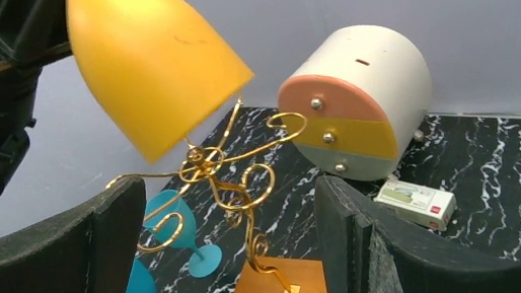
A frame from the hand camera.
Q: In this image, is the cylinder near [362, 91] narrower than 20 centimetres? (yes/no)
A: no
Q: Tell me how far into the scene the small white box near [425, 206] sits, measured from the camera. No need to be exact. Say it as you would aloud.
A: sixty-three centimetres
Q: I want to know how far the cylinder near [362, 91] is from the small white box near [425, 206]. No need to be exact. Say it as you would aloud.
A: twenty-one centimetres
Q: Range to the cylinder near [362, 91]? No need to be exact. Say it as you would aloud.
A: sixty centimetres
